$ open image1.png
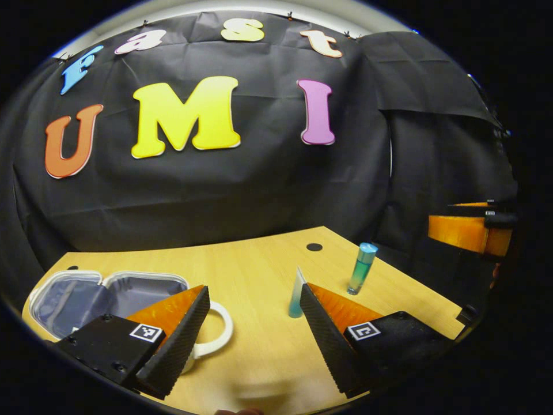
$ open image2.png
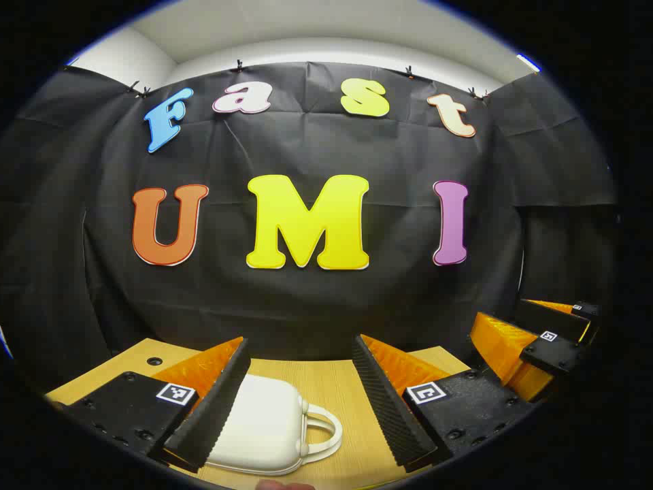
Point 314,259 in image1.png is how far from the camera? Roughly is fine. 50 cm
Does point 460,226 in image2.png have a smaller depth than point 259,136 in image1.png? no
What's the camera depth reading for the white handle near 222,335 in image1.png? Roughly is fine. 22 cm
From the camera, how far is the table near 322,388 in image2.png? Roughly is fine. 44 cm
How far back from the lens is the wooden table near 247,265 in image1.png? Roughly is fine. 47 cm
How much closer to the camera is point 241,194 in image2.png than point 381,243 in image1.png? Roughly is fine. 24 cm
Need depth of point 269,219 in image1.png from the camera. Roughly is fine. 64 cm
